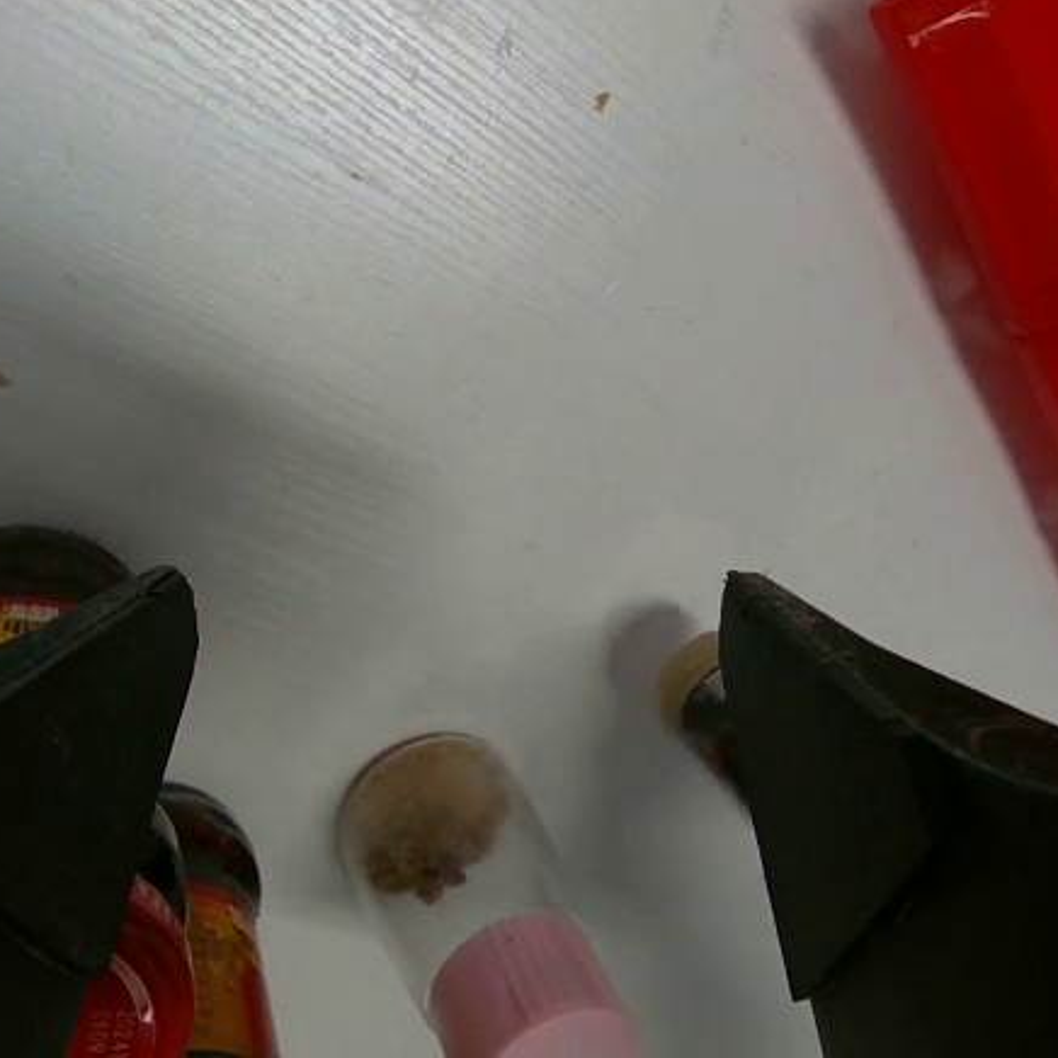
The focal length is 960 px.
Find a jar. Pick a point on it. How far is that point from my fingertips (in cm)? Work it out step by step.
Where the fingertips would meet: pixel (452, 591), depth ≈ 14.9 cm
Jar: pixel (442, 840), depth ≈ 27.7 cm
Forward = object depth - fingertip depth = 27.7 - 14.9 = 12.8 cm
Right of the fingertips ≈ -0.7 cm
Down from the fingertips ≈ 8.7 cm
Total distance = sqrt(forward^2 + right^2 + down^2) = sqrt(12.8^2 + (-0.7)^2 + 8.7^2) = 15.5 cm
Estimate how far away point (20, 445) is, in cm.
23.8
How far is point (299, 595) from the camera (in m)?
0.280
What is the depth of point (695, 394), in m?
0.304
